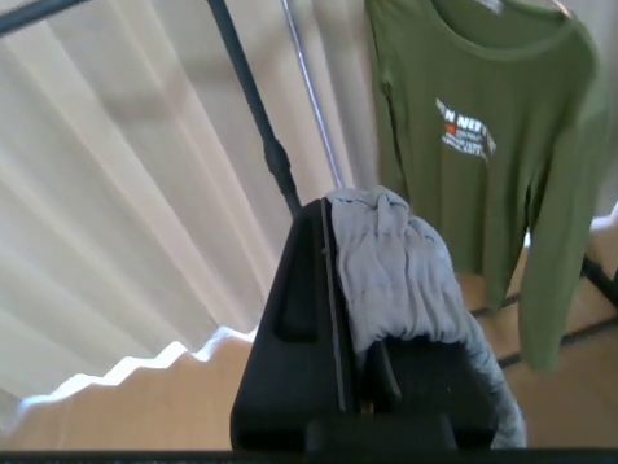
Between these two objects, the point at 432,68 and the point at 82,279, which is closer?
the point at 432,68

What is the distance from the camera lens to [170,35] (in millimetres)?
652

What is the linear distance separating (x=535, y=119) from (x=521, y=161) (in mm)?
65

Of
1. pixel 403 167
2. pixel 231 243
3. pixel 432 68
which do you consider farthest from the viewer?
pixel 231 243

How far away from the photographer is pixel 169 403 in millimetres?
1285

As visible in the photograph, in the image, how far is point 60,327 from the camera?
1.118 meters

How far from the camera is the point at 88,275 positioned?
38.89 inches

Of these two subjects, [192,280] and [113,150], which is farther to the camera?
[192,280]

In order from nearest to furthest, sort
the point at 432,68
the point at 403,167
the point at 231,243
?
the point at 432,68
the point at 403,167
the point at 231,243

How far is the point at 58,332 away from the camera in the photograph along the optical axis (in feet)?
3.727

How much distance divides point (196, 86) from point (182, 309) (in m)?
0.660

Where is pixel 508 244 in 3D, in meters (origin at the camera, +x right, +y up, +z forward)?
(0.325, -0.020, 0.687)

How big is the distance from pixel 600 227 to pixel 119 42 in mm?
1356

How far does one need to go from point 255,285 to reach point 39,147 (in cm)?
60.2

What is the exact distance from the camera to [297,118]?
789 mm

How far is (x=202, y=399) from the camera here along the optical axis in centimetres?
126.4

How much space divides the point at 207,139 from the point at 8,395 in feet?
3.937

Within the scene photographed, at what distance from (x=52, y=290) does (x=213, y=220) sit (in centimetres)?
44.5

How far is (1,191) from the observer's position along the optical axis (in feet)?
2.585

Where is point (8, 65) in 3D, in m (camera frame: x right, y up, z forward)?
(-0.464, 0.257, 0.637)

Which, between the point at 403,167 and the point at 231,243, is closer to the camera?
the point at 403,167

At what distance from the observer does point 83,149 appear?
2.495 feet

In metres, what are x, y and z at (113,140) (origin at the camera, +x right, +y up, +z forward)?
(-0.357, 0.167, 0.759)
